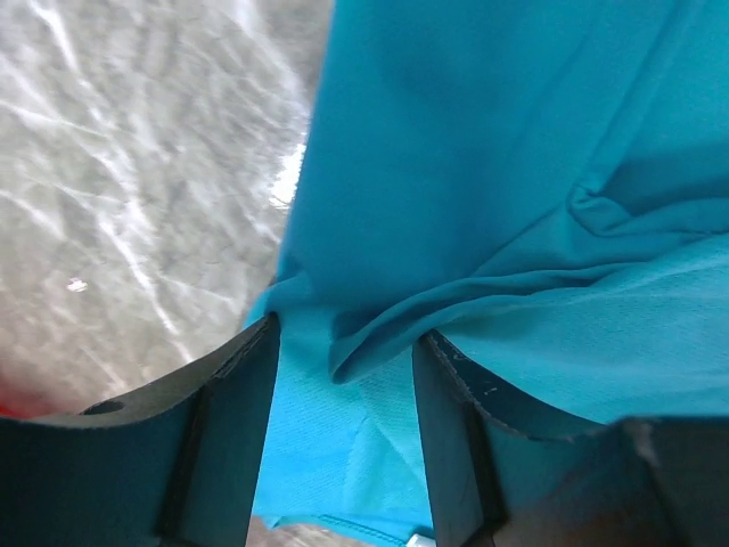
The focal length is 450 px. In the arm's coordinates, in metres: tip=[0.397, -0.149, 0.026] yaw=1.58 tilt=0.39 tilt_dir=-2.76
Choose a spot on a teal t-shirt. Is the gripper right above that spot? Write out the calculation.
Teal t-shirt: at (513, 171)
Where the gripper would land: (348, 319)
Error right in the image ≈ 0.046 m
Error up in the image ≈ 0.054 m
Image right, in the arm's axes = (cos(yaw), sin(yaw)) = (cos(1.58), sin(1.58)) = (-0.009, 1.000)
Image up, in the arm's axes = (-sin(yaw), cos(yaw)) = (-1.000, -0.009)
Move = error right × image right + error up × image up = 0.046 × (-0.009, 1.000) + 0.054 × (-1.000, -0.009) = (-0.054, 0.046) m
New position = tip + move = (0.397, -0.149) + (-0.054, 0.046) = (0.343, -0.103) m
Distance to move = √((-0.054)² + 0.046²) = 0.071 m
Lined up (within 0.02 m)? 0.071 ≥ 0.02, so no
